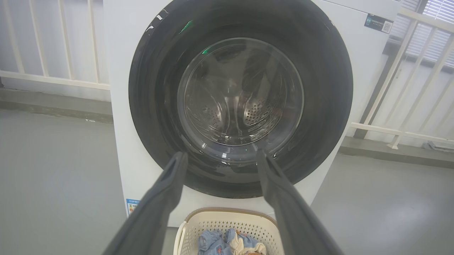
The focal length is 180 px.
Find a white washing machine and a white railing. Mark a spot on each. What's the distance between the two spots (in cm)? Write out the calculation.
White washing machine: at (240, 73), depth ≈ 39.9 cm
White railing: at (62, 80), depth ≈ 106.8 cm
Difference in the image plane ≈ 108.4 cm
Depth difference = 106.8 - 39.9 = 66.9 cm
Distance = sqrt(difference in the image plane^2 + depth difference^2) = sqrt(108.4^2 + 66.9^2) = 127.4 cm
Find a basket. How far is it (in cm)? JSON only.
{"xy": [254, 223], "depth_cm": 53.1}
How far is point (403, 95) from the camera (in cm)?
116.9
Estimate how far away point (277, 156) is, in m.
0.437
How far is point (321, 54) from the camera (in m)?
0.325
